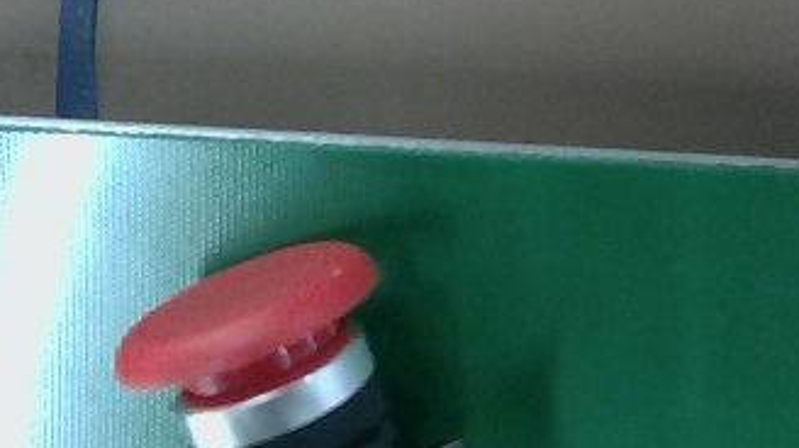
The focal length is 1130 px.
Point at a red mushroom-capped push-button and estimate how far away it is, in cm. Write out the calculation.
Pixel: (261, 325)
Opposite edges: (123, 379), (378, 277)
Span in the image = sqrt((378 - 123)**2 + (379 - 277)**2) = 275 px
Actual span ~ 4.0 cm
Distance = focal length * actual span / span in the image = 1130 * 4.0 / 275 = 16.4 cm
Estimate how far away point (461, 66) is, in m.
0.246
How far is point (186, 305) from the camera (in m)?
0.172
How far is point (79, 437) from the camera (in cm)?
18.6
